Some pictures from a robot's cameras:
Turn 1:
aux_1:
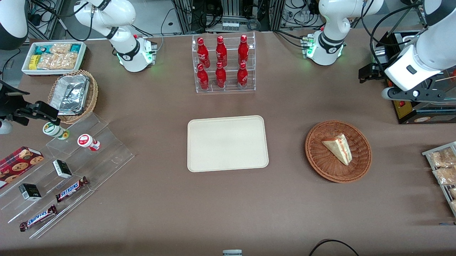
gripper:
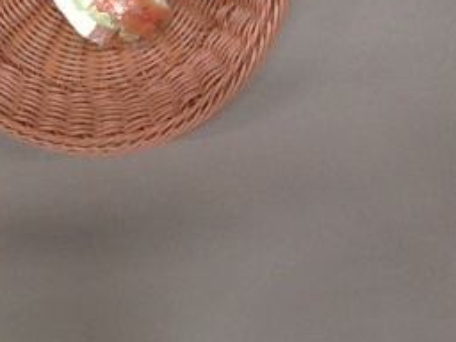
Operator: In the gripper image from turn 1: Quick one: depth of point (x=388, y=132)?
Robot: 60.9 cm
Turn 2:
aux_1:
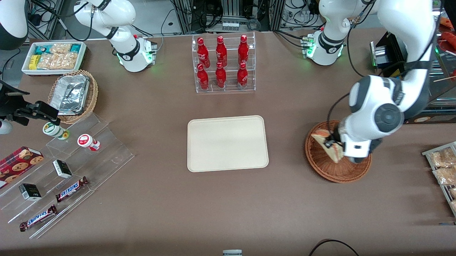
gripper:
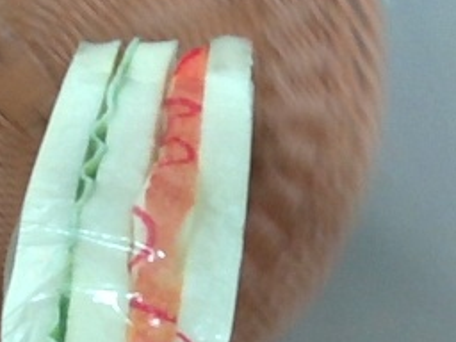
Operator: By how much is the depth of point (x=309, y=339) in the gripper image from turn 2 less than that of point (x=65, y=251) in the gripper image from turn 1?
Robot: 28.1 cm
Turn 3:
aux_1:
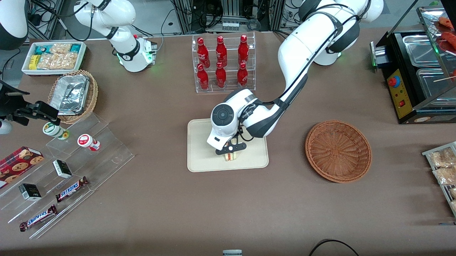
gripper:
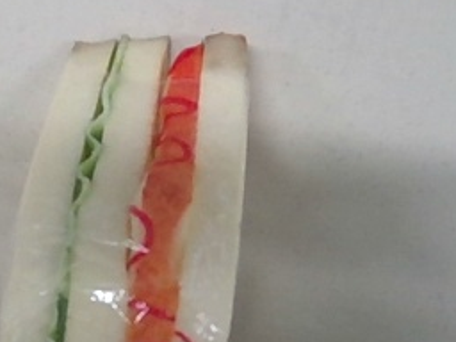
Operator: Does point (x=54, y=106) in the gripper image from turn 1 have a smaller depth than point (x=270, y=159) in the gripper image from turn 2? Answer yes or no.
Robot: no
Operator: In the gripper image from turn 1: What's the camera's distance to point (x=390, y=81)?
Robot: 59.4 cm
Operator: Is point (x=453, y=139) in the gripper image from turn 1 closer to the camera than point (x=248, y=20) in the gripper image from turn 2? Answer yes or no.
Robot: no
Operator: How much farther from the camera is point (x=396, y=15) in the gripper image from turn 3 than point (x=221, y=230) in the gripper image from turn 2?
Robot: 4.9 cm
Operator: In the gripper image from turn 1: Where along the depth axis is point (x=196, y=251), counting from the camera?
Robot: 63.3 cm
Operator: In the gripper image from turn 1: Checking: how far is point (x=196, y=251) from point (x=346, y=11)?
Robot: 24.1 cm
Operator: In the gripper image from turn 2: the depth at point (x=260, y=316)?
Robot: 27.9 cm
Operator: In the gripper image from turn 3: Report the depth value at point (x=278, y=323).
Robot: 21.0 cm
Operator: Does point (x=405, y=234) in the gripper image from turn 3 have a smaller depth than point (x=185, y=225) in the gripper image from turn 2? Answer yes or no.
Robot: no
